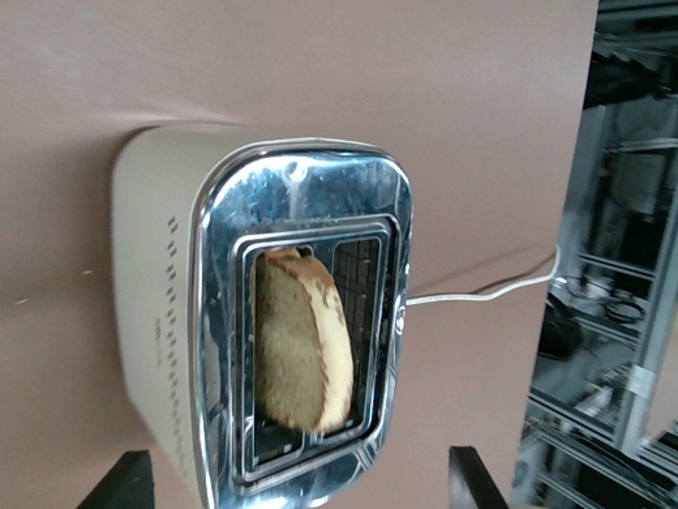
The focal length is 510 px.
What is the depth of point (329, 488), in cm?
35.6
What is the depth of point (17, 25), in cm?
32.2
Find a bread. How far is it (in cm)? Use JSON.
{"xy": [299, 343], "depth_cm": 27.5}
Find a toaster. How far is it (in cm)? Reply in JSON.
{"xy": [157, 299], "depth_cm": 30.2}
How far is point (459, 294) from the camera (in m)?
0.690
